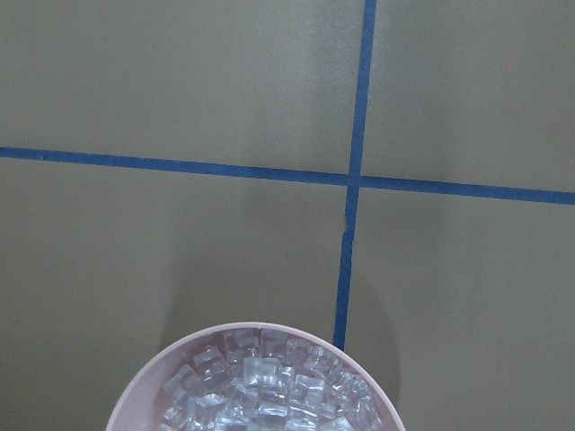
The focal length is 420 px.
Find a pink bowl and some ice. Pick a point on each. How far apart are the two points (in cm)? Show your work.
Pink bowl: pixel (142, 403), depth ~ 29.3 cm
Ice: pixel (262, 372), depth ~ 28.8 cm
Difference in the image plane ~ 8.9 cm
Depth difference = 29.3 - 28.8 = 0.5 cm
Total distance = sqrt(difference in the image plane**2 + depth difference**2) = sqrt(8.9**2 + 0.5**2) = 8.9 cm
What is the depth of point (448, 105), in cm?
35.8
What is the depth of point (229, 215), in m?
0.370
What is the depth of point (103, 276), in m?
0.376
